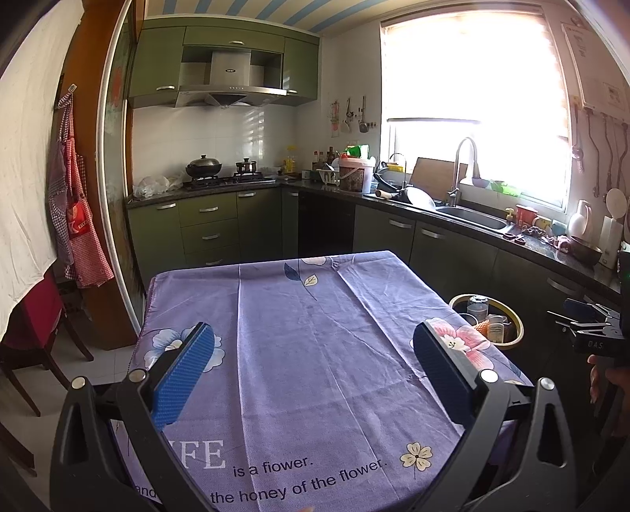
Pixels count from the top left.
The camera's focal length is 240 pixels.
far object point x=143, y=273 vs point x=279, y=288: Point x=143, y=273
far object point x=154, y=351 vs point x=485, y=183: Point x=485, y=183
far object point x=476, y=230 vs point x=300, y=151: Point x=300, y=151
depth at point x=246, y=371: 314 millimetres
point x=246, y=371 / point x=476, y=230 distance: 919 millimetres
